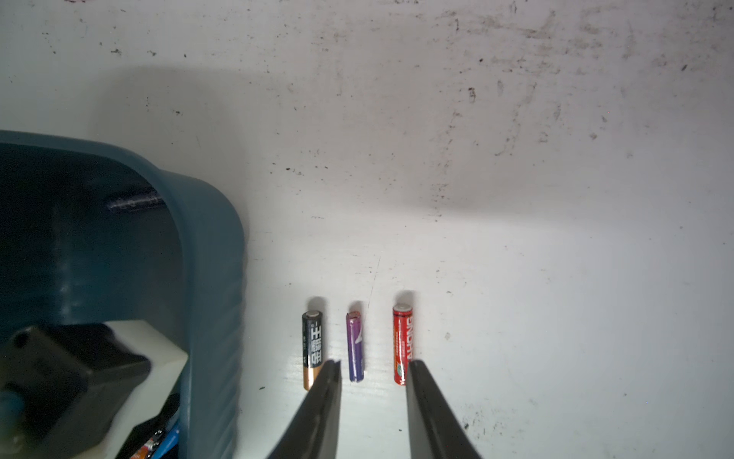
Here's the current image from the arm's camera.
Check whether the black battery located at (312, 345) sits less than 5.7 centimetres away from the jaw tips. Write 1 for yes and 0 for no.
0
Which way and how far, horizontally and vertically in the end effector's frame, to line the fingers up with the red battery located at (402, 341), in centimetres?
2.1 centimetres right, 4.8 centimetres down
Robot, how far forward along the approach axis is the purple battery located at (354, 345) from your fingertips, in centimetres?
approximately 6.0 centimetres
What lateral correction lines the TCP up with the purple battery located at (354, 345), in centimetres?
1.0 centimetres left
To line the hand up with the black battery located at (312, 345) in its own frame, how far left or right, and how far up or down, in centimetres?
3.8 centimetres left, 5.3 centimetres down
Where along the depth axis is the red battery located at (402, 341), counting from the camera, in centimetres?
approximately 16.7 centimetres
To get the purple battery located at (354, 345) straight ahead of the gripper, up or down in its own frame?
down
